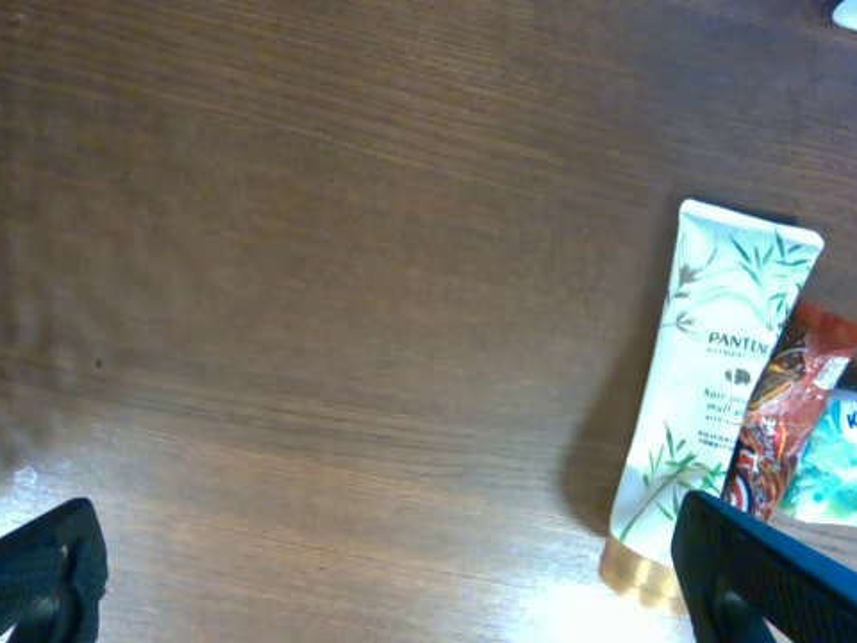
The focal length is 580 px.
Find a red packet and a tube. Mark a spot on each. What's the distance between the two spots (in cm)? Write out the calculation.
Red packet: pixel (822, 340), depth: about 29.3 cm
Tube: pixel (741, 258), depth: about 29.6 cm
Gap in the image plane: about 5.8 cm
Depth gap = 29.6 - 29.3 = 0.3 cm
Distance = sqrt(gap in the image plane^2 + depth gap^2) = sqrt(5.8^2 + 0.3^2) = 5.8 cm
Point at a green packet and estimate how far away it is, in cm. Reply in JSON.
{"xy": [838, 493], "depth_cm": 31.5}
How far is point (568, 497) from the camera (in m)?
0.346
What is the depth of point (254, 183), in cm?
30.8
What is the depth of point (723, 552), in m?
0.081
